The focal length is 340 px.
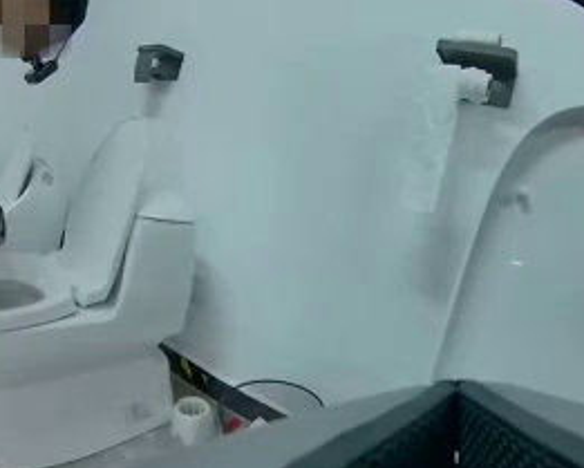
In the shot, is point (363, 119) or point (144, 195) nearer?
point (363, 119)

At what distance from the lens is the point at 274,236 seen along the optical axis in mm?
932

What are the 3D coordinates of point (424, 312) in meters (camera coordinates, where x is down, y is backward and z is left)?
(0.177, -0.690, -0.274)

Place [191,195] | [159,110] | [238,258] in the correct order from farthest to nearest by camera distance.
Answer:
[159,110]
[191,195]
[238,258]

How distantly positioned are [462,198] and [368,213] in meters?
0.220

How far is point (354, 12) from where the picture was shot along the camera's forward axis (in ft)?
2.552

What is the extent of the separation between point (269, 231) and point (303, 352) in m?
0.326

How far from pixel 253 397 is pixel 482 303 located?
807mm

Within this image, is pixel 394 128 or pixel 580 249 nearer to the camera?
pixel 580 249

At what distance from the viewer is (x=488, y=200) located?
406mm

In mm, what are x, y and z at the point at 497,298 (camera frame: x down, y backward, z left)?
(96, -397, -271)

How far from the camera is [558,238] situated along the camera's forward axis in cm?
35.5

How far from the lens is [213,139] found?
107.5 cm

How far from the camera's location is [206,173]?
3.587 feet

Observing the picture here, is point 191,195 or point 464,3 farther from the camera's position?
point 191,195

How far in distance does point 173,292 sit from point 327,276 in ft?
1.302

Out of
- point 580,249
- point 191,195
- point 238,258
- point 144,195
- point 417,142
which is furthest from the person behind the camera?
point 191,195

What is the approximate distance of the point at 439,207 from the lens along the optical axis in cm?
66.2

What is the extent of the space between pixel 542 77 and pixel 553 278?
45.5 centimetres

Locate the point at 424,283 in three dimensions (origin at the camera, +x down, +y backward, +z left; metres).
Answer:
(0.111, -0.688, -0.275)

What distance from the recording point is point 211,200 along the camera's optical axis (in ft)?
3.550

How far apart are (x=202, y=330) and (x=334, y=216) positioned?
61.3cm

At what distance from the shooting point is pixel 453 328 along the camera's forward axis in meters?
0.424
